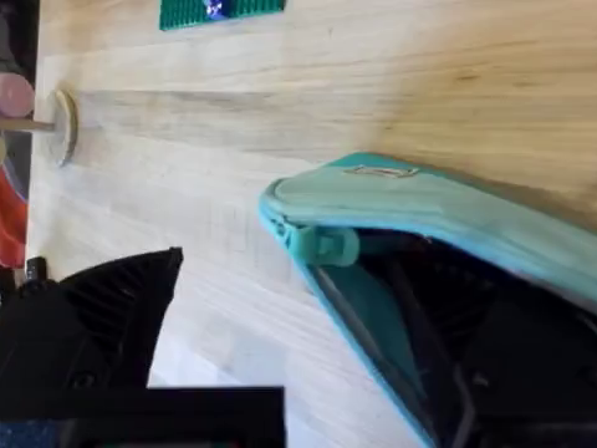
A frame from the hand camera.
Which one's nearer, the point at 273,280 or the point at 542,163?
The point at 542,163
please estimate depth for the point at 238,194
About 36cm
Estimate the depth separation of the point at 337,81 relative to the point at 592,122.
About 9cm
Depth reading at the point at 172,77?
About 42cm
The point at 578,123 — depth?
About 21cm
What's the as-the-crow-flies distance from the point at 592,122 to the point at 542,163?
About 3cm
